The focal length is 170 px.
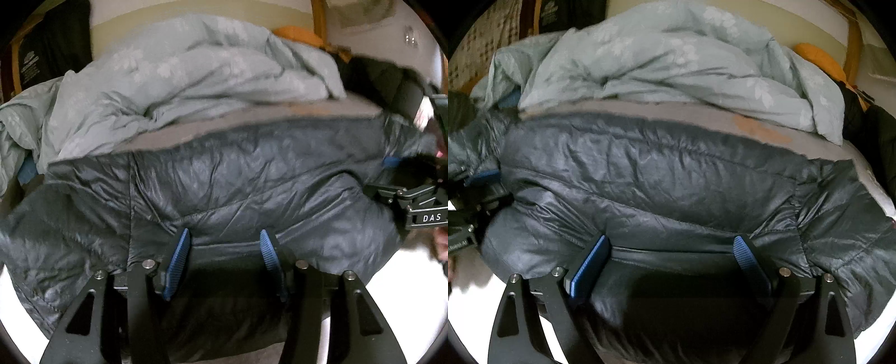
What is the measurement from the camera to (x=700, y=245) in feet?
0.357

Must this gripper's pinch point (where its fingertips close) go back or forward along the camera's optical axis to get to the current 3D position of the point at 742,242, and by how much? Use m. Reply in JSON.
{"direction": "back", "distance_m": 0.031}

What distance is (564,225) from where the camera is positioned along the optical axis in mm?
109

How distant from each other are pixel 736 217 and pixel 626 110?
1.031 feet

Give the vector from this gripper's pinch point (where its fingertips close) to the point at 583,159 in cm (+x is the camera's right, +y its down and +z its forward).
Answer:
(-7.6, -6.1, 0.1)

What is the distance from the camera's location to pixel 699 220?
0.394 ft

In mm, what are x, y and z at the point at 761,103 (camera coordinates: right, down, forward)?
(192, -183, 299)

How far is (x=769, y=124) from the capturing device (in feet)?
1.062

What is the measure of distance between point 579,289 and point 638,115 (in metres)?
0.313

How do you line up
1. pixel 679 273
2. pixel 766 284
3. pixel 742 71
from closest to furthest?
pixel 766 284
pixel 679 273
pixel 742 71

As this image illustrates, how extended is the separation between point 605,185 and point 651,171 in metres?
0.037

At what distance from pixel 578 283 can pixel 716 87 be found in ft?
1.214

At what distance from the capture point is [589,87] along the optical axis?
0.366 meters

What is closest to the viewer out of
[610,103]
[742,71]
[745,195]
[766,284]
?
[766,284]

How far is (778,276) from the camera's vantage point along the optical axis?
64 millimetres

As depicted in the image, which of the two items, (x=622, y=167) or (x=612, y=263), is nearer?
(x=612, y=263)

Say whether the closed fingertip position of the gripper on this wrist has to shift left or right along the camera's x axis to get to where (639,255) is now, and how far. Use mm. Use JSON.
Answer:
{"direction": "left", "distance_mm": 22}

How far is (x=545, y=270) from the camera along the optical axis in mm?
86

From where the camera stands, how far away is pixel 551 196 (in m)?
0.118

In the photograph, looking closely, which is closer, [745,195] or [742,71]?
[745,195]

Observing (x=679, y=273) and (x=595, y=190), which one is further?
(x=595, y=190)

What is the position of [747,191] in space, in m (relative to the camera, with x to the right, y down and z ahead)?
(0.059, 0.003, 0.124)

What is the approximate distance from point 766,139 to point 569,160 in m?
0.305

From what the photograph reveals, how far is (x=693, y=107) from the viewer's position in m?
0.339

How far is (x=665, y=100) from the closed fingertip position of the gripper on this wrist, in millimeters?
330

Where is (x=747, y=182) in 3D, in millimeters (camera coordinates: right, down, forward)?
(59, -4, 125)

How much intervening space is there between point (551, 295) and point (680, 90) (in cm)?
40.0
